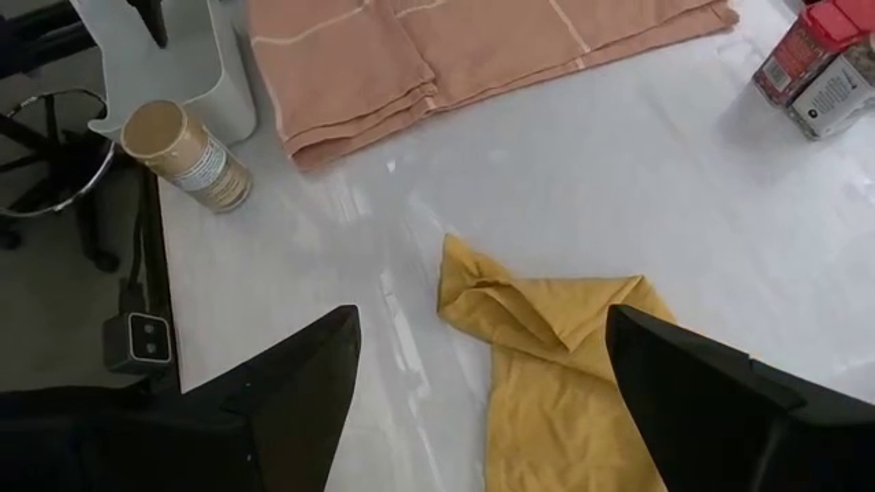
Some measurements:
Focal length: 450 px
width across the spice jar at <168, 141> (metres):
0.053
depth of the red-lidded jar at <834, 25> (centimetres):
36.2
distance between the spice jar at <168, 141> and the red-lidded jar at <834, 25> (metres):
0.553
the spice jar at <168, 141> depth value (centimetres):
35.9
